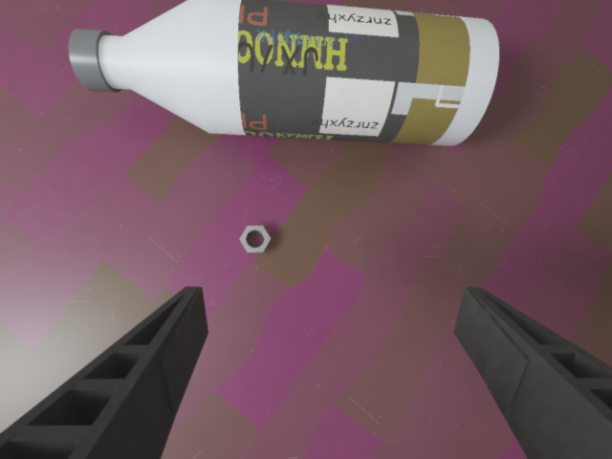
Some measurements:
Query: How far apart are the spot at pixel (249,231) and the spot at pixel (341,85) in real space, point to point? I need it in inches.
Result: 3.7
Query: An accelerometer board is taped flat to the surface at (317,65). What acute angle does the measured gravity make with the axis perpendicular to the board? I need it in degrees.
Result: 29
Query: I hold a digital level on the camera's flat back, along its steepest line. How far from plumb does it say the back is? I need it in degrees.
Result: 79
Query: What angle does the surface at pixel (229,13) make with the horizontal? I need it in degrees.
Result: 8
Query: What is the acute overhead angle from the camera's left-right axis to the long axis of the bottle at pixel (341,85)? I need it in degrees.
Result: 1
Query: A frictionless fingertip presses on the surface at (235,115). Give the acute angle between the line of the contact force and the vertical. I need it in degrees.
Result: 73
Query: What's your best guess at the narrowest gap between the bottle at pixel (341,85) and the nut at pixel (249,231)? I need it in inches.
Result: 2.1
